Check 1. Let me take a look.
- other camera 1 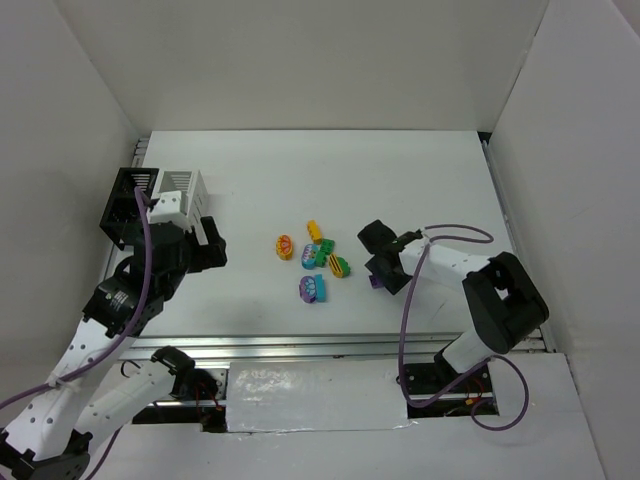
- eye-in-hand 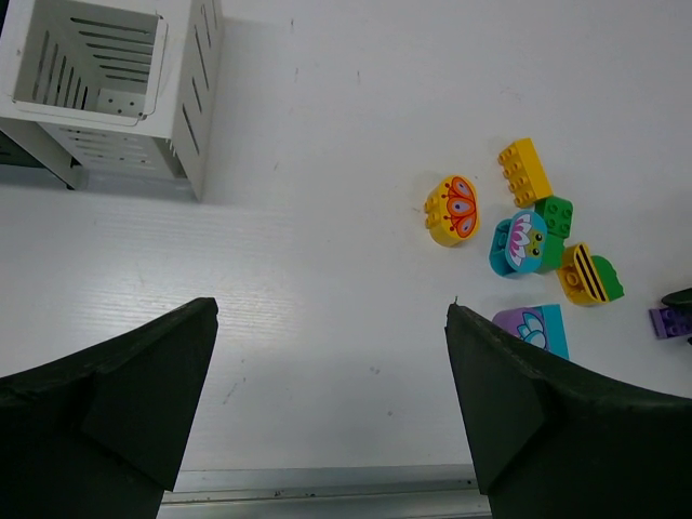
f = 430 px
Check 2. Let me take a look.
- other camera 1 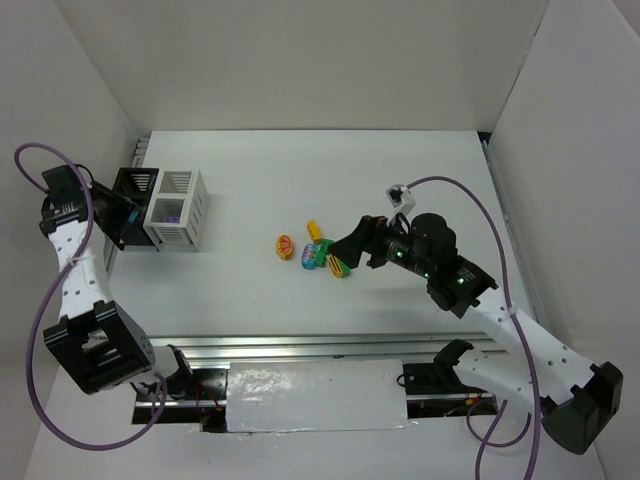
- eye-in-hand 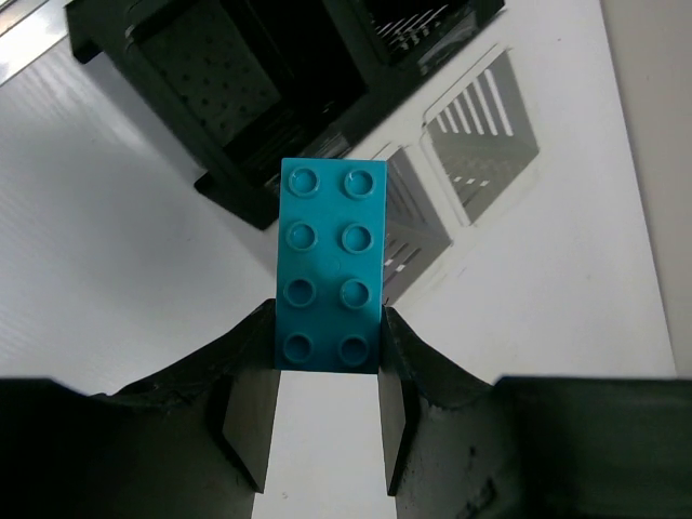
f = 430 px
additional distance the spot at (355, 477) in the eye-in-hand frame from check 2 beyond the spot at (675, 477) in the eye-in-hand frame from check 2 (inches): 17.3
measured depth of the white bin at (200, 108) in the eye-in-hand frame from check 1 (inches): 13.6
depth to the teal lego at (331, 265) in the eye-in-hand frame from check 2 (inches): 5.2
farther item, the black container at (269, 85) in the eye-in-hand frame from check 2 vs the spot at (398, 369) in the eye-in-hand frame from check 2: black container at (269, 85) in the eye-in-hand frame from check 2
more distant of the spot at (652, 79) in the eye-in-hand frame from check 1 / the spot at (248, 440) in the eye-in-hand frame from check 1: spot at (652, 79) in the eye-in-hand frame from check 1
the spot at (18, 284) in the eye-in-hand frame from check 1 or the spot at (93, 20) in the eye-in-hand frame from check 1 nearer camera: spot at (93, 20) in the eye-in-hand frame from check 1
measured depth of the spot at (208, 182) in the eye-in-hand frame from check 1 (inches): 15.4
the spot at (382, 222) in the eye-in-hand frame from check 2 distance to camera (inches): 5.2
